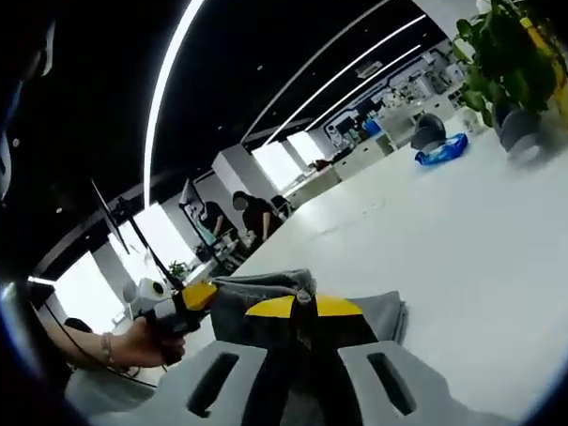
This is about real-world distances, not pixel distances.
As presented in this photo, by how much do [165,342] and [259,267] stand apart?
531mm

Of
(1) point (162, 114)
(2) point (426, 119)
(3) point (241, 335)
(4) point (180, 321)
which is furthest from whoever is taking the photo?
(1) point (162, 114)

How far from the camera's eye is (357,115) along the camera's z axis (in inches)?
193.76

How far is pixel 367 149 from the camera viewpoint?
2441mm

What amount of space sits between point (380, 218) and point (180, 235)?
492.4cm

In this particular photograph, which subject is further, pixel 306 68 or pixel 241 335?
pixel 306 68

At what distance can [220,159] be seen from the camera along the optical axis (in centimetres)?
465.2

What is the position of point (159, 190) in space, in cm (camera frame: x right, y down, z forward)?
(-317.2, -52.6, 429.2)

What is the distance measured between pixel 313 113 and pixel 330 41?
9.282 feet

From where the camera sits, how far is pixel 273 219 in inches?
96.66

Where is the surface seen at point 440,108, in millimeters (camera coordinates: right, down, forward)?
(1869, -1263, 1580)

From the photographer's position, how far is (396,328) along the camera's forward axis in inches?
6.11

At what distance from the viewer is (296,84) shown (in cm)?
391.2

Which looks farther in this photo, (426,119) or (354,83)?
(354,83)

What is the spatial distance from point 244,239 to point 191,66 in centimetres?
245.8

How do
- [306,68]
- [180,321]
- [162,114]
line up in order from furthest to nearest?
[306,68] → [162,114] → [180,321]

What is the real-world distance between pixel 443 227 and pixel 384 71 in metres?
6.81

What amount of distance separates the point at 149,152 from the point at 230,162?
2347 mm

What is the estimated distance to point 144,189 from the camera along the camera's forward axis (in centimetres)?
322.0

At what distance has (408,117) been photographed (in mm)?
2002

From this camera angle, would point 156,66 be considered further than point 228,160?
No

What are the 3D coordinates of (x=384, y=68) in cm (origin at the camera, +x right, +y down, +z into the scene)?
(305.2, -451.0, 438.8)

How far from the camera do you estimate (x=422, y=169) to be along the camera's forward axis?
1.483 feet
